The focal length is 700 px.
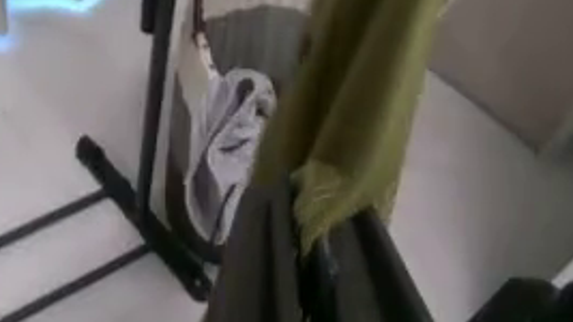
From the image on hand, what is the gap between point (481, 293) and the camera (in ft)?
4.45

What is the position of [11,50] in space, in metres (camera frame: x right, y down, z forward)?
(-0.586, -0.234, 1.471)

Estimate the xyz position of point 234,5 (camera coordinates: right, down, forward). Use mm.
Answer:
(-91, -267, 1231)

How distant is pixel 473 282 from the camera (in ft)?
4.49

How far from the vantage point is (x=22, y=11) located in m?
1.53

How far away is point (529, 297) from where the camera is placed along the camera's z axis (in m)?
0.71

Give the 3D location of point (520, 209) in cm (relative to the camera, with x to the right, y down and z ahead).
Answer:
(49.7, 10.7, 152.4)

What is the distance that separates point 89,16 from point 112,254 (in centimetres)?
64.5

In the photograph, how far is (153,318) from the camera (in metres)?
1.15

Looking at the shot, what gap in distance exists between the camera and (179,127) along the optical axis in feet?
3.40

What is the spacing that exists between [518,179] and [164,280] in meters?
0.83

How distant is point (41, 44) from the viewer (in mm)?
1506

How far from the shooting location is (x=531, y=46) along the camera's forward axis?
1589mm

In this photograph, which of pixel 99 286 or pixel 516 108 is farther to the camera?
pixel 516 108

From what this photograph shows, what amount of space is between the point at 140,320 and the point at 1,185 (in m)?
0.37

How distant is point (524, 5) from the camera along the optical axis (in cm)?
157.1

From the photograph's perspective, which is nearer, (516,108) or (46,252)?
(46,252)

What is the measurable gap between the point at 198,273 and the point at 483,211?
64.6 centimetres

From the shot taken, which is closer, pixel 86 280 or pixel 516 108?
pixel 86 280

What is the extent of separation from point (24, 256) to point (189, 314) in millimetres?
302

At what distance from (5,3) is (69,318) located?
2.344 feet
